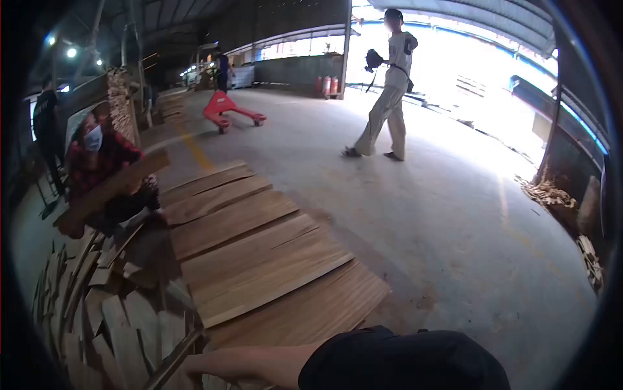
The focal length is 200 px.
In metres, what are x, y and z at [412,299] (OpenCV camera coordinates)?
(0.449, 0.441, 0.715)

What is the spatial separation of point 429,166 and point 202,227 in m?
2.111

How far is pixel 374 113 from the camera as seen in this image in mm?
1609

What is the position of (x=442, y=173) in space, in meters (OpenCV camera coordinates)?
(1.362, -0.264, 1.721)

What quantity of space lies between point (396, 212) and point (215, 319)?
1.147 metres

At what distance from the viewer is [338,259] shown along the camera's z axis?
23.93 inches

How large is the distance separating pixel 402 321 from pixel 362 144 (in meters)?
1.582

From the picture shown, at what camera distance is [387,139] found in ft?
6.305

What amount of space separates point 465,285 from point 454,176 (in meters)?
1.370

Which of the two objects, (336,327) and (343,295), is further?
(343,295)

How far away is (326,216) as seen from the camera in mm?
1196

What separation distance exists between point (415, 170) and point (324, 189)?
1.052m

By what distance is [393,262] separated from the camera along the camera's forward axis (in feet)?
2.903

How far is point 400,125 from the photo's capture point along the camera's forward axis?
1.782 meters

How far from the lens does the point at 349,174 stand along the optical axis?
161.7cm

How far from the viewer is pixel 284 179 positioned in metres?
1.454

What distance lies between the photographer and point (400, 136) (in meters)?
1.860

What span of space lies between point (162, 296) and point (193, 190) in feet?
1.627

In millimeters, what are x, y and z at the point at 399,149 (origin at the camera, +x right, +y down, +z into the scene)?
(946, -521, 1931)
